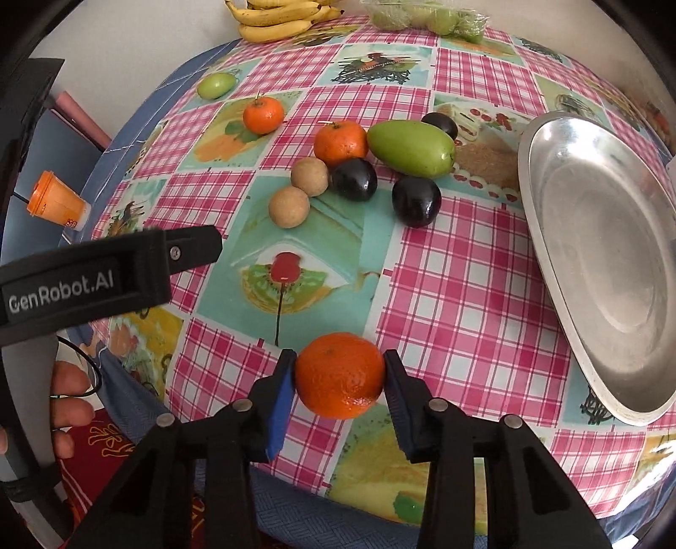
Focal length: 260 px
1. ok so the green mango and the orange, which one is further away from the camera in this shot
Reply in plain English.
Of the green mango and the orange, the one sitting further away is the green mango.
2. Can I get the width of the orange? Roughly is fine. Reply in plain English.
Side to side, the width of the orange is about 37 millimeters.
